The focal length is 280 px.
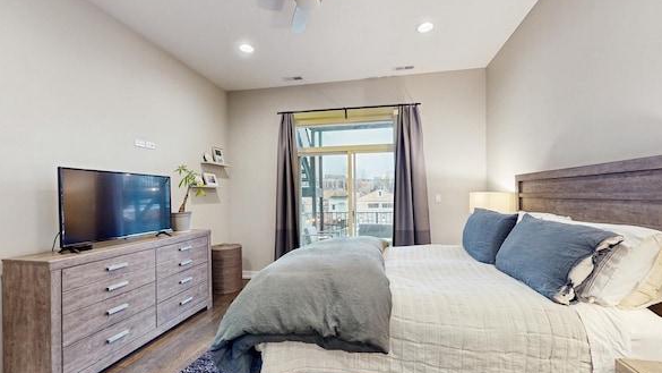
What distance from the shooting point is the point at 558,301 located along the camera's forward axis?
4.07 ft

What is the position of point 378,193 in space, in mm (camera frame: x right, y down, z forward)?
(703, 103, 3989)

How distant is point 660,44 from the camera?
1272 mm

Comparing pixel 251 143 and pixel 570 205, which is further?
pixel 251 143

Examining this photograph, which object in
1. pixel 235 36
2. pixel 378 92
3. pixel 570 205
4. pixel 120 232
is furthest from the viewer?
pixel 378 92

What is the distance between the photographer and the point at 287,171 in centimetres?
404

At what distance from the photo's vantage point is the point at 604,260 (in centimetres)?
123

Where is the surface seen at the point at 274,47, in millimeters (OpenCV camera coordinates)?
(-608, -1513, 3056)

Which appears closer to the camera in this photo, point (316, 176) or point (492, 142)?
point (492, 142)

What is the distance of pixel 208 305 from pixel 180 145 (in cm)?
190

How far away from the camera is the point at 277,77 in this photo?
12.6 ft

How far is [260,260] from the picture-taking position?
424 cm

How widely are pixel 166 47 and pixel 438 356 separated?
3738mm

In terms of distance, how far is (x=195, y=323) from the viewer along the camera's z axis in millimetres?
2772

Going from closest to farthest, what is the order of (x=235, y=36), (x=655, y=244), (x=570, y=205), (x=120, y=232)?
(x=655, y=244), (x=570, y=205), (x=120, y=232), (x=235, y=36)

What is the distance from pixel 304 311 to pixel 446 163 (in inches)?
121

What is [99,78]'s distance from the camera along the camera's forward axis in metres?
2.48

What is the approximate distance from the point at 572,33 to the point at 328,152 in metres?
2.87

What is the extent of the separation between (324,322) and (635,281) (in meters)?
1.41

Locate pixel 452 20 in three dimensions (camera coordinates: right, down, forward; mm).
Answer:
(1141, -1546, 2566)

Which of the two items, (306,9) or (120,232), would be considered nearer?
(306,9)

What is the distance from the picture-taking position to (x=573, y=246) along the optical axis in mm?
1272

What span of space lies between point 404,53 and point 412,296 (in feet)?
9.18
